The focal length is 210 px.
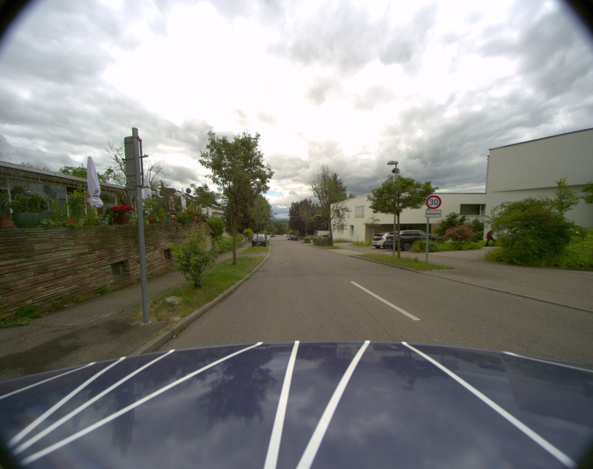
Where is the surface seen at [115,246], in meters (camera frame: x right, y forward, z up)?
(-5.55, 6.33, -0.28)

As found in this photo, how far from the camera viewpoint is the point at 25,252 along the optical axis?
4.05 metres

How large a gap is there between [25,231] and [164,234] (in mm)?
5126

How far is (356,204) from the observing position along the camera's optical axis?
124 feet

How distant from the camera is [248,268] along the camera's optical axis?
31.4ft

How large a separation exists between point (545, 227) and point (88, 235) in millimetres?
15671

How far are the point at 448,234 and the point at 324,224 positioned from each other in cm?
4525

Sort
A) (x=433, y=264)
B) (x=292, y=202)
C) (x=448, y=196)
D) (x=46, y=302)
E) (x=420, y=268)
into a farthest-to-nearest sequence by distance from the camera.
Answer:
(x=292, y=202), (x=448, y=196), (x=433, y=264), (x=420, y=268), (x=46, y=302)

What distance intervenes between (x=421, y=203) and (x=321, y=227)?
174 ft

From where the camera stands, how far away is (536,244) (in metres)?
8.38

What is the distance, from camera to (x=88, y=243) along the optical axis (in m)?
5.43

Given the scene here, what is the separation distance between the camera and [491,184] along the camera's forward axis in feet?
65.3

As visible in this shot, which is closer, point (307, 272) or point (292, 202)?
point (307, 272)

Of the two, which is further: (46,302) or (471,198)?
(471,198)

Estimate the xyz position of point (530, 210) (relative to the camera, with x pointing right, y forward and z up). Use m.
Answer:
(9.99, 8.95, 1.14)

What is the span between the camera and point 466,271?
28.1 feet

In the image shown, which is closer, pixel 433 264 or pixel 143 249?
pixel 143 249

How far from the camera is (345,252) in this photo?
18.5 meters

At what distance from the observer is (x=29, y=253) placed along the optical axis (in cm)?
412

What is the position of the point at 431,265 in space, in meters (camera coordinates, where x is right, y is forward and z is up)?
(5.92, 9.20, -1.27)

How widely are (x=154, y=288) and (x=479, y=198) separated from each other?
4268 cm

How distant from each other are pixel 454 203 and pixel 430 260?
88.4ft

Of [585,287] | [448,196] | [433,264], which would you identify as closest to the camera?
[585,287]
